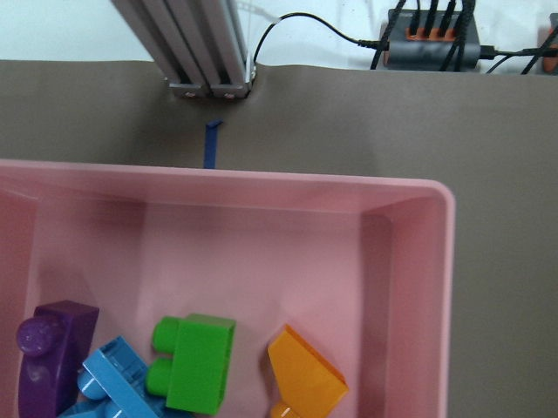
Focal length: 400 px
Q: Measure the surface at (542, 91) to the surface at (132, 256), straight line. I need it in centimetres. Don't use digits.
A: Thirty-seven centimetres.
Q: Camera distance of the surface at (85, 103)? I need it in centimetres. Don't use digits.
A: Thirty-five centimetres.
Q: Straight-line distance, the surface at (367, 385) to the surface at (78, 116)? I need it in centimetres. Don't use digits.
A: Thirty-three centimetres.
Q: depth of the surface at (367, 385)
I need it in centimetres. Don't use digits.
A: Thirty-two centimetres.
Q: what depth is the surface at (123, 367) at
I need it in centimetres. Don't use digits.
A: Thirty centimetres.
Q: Answer this for the image: the surface at (78, 116) closer to the camera than the surface at (481, 62)? Yes or no?
A: Yes.
Q: How far is the surface at (132, 256) from where the picture was taken? I need it in centimetres. Don't use digits.
A: Thirty-four centimetres.
Q: How far away does the surface at (542, 91) sit from the point where this was shot? I need it in centimetres. Don't use digits.
A: Thirty-four centimetres.
